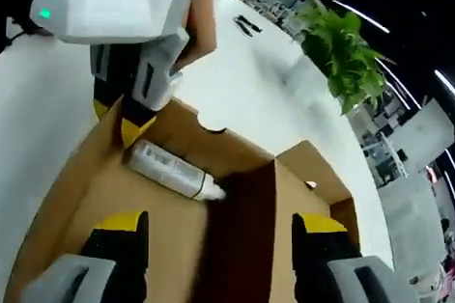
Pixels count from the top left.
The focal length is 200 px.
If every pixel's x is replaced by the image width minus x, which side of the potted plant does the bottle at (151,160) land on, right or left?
right

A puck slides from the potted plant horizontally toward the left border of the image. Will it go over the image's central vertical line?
yes

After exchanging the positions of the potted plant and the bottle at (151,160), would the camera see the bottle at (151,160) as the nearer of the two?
no

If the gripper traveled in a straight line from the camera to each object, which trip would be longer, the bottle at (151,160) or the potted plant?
the potted plant

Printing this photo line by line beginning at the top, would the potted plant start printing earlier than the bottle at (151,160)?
yes

